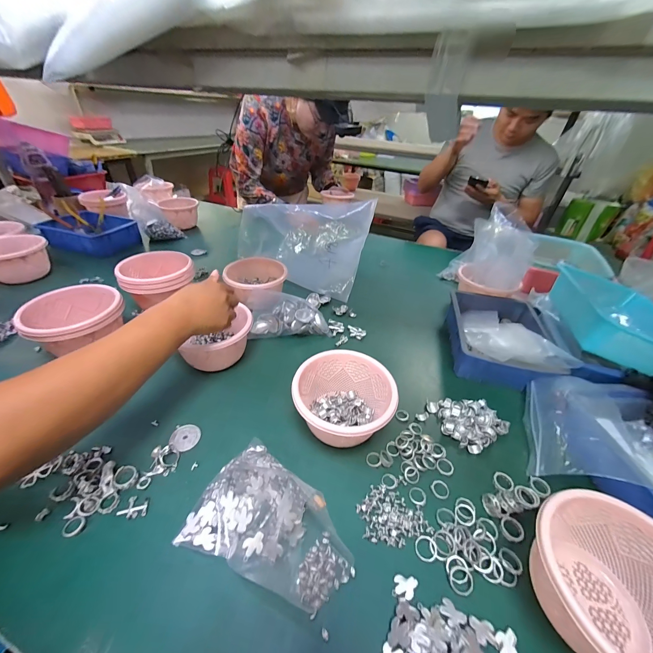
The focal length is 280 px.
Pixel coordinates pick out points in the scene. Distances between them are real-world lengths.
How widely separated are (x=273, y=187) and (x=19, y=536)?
1.258 metres

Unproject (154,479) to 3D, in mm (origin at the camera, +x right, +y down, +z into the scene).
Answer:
(-229, 205, 374)

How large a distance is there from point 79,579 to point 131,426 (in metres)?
0.181

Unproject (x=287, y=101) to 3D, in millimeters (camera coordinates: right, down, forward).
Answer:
(-136, -784, 974)

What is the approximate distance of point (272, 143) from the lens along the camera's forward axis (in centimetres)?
106.6

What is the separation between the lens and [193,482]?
37.3 centimetres

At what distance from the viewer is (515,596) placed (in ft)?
0.974

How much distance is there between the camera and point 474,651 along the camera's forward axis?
0.260 metres

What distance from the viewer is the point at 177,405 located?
466mm

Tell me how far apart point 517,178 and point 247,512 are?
150.4 centimetres

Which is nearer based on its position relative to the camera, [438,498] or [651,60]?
[651,60]

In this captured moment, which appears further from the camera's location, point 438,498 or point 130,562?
point 438,498

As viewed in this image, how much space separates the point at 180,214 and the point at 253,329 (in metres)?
0.698

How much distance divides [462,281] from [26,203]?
1462 mm

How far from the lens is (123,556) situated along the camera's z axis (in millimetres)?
312

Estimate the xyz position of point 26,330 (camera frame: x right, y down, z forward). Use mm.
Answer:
(-482, 7, 449)

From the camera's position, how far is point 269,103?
0.969 meters

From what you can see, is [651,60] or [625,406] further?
[625,406]

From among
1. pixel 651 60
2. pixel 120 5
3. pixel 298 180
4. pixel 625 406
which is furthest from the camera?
pixel 298 180

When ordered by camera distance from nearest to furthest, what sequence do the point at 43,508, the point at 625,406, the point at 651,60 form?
1. the point at 651,60
2. the point at 43,508
3. the point at 625,406

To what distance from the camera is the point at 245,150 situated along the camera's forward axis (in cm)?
103.7

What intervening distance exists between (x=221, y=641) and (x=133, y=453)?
0.251m

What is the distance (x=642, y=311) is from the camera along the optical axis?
1.859ft
